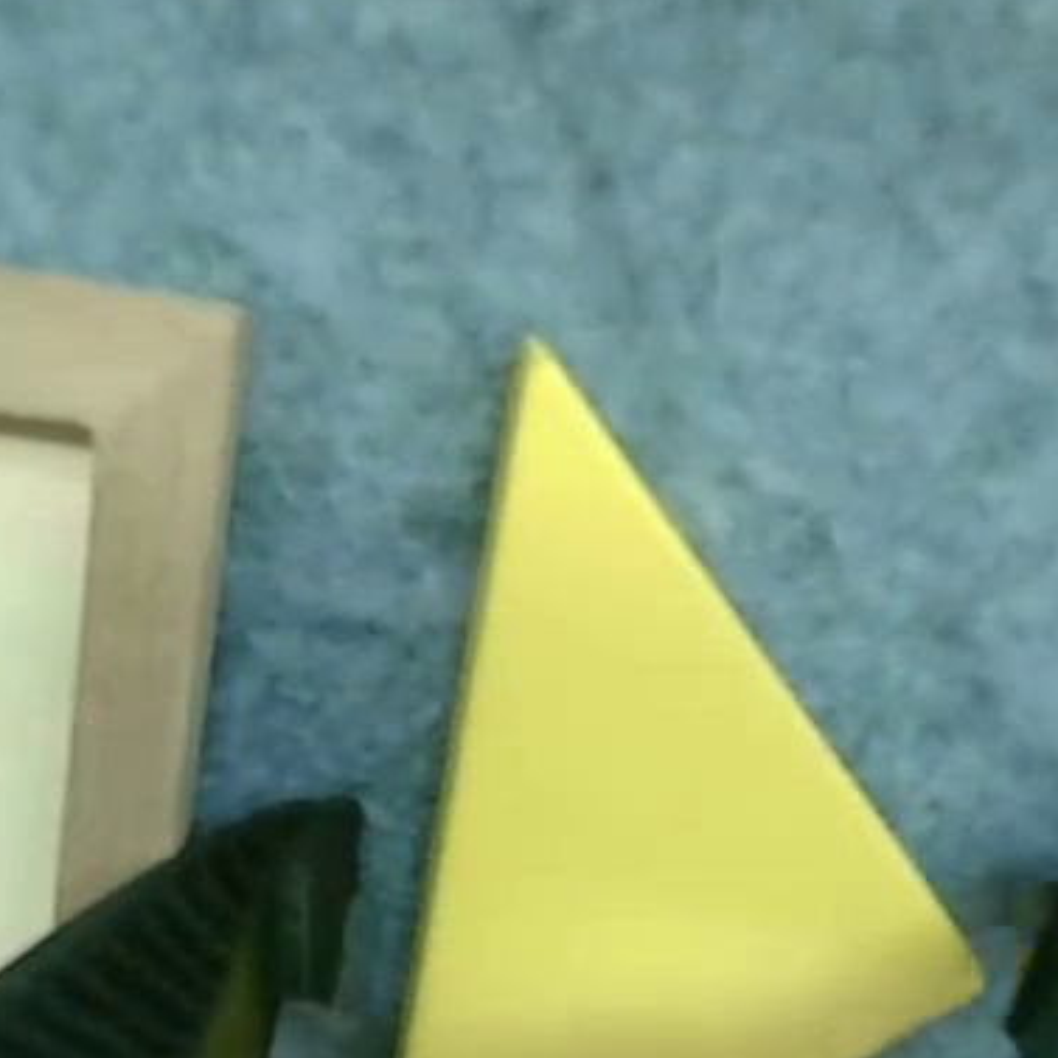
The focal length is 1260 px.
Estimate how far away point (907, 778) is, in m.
0.112
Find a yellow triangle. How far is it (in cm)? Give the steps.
Location: (683, 924)
Edge pixels: (448, 791), (916, 870)
Span in the image = sqrt((916 - 448)^2 + (870 - 791)^2) = 475 px
Physical span: about 4.0 cm
Distance from the camera = focal length * physical span / span in the image = 1260 * 4.0 / 475 = 10.6 cm
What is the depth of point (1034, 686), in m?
0.109
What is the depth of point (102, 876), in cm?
10.6
